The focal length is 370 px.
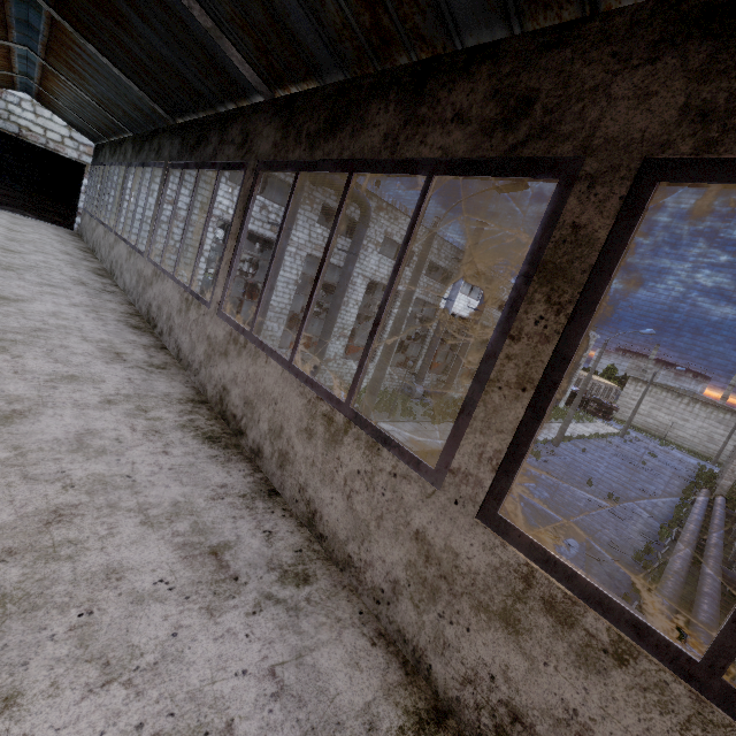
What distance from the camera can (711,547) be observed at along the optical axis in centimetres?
1524

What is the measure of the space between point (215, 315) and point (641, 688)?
12.8 feet

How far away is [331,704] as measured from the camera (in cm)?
146

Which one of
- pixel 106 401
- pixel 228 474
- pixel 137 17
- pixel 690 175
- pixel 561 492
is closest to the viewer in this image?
pixel 690 175

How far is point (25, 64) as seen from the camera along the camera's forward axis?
7.62m

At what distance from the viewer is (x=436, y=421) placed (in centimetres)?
2303

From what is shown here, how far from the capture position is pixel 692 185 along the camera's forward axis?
1248 millimetres

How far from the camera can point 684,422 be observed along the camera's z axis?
57844mm

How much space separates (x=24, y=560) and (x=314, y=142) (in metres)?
3.04

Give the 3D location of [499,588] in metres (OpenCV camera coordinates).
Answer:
(0.54, 0.90, 1.50)

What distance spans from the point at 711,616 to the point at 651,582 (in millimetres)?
3109

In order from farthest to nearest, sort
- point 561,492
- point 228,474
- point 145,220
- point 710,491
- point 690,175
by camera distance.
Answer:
point 710,491 → point 561,492 → point 145,220 → point 228,474 → point 690,175

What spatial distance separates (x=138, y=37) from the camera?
3846 millimetres

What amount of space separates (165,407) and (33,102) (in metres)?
13.8

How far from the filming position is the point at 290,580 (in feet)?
6.45

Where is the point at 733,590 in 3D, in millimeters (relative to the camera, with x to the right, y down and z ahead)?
(14232, 8673, 14344)

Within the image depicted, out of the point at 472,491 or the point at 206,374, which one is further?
the point at 206,374

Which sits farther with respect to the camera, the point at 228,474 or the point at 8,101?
the point at 8,101

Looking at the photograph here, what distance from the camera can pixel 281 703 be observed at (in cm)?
141

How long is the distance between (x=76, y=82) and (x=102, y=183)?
12.8 ft

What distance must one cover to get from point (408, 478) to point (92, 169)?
15.7m

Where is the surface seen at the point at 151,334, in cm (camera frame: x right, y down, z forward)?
(-298, -47, 505)

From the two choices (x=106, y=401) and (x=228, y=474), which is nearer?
(x=228, y=474)
